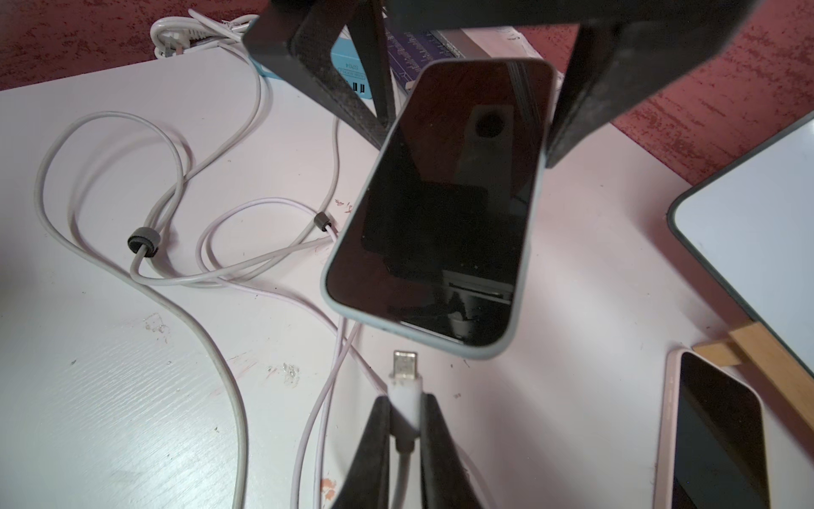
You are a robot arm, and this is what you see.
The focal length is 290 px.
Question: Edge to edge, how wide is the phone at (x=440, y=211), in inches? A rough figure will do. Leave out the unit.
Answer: 3

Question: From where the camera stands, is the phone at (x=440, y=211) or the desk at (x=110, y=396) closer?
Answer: phone

